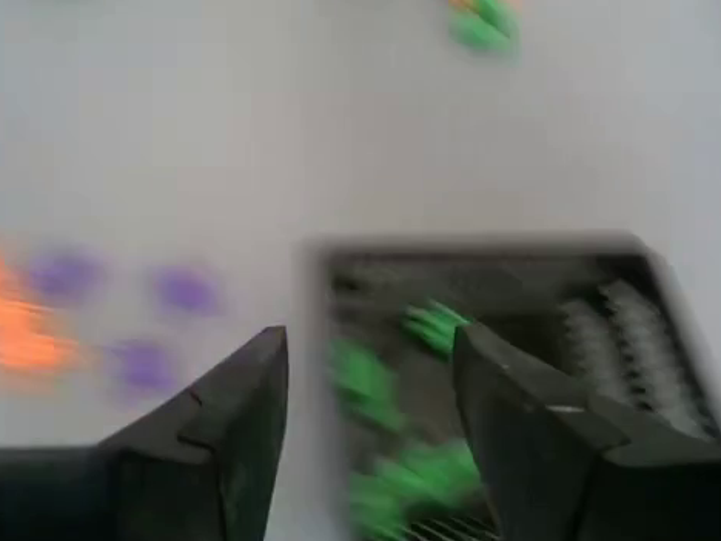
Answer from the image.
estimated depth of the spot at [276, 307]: 22cm
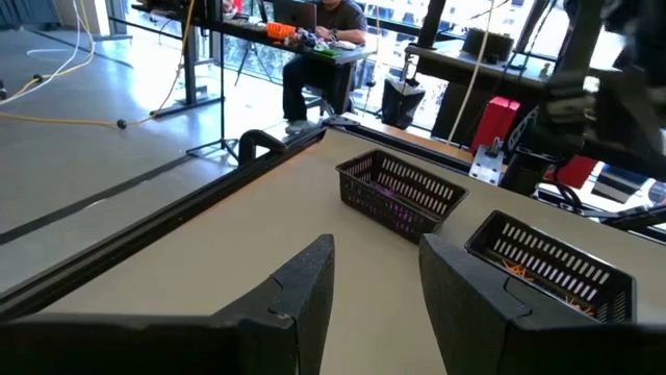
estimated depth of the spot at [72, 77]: 289cm
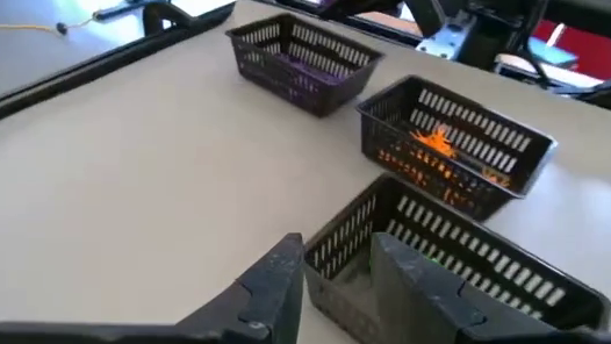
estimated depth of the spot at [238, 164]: 35cm
